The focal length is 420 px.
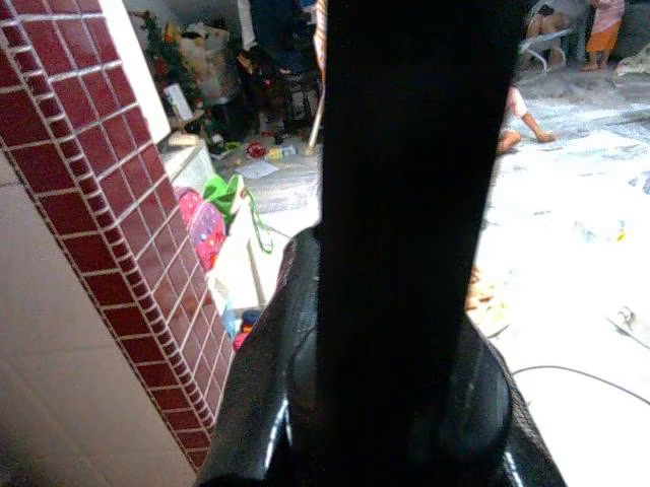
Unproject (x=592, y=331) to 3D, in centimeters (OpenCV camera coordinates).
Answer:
(66.4, 22.8, 102.6)

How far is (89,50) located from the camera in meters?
0.456

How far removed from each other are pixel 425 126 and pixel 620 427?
3.469ft

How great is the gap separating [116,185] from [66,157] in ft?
0.225

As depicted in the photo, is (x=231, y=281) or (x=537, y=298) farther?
(x=537, y=298)

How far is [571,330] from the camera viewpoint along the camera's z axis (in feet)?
3.411

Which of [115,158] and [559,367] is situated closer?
[115,158]

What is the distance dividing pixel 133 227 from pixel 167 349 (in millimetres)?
166

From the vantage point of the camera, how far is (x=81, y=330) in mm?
526

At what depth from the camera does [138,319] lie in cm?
51.0

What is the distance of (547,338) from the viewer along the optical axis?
103.1cm

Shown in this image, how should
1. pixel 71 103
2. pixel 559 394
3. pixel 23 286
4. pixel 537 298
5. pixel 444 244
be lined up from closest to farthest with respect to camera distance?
1. pixel 444 244
2. pixel 71 103
3. pixel 23 286
4. pixel 559 394
5. pixel 537 298

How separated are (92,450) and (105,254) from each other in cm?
42.0

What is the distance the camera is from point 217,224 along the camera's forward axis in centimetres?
92.8

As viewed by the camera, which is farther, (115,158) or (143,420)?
(143,420)

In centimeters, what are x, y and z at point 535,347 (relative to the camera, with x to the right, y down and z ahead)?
(51.8, 26.6, 101.8)

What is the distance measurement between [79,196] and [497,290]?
1087 mm

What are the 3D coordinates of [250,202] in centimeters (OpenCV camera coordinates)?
(-21.0, -10.4, 113.9)

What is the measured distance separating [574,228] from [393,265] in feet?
5.121

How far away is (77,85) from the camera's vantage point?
0.427 m

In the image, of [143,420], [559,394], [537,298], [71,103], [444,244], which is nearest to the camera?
[444,244]

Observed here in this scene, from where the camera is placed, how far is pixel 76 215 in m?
0.438

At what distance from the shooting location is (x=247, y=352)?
6.9 centimetres
